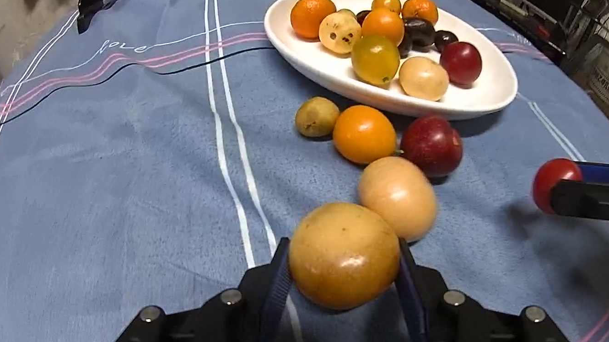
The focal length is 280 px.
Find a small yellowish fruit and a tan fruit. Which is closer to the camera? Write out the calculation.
Small yellowish fruit: pixel (316, 115), depth ≈ 17.0 cm
Tan fruit: pixel (397, 197), depth ≈ 12.6 cm
Compare the depths: 12.6 < 17.0
Closer: tan fruit
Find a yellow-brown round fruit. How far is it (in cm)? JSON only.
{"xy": [343, 255], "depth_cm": 9.7}
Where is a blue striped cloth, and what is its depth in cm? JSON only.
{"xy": [113, 156], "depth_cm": 14.6}
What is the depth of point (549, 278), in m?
0.14
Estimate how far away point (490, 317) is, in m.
0.07
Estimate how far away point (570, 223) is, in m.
0.17
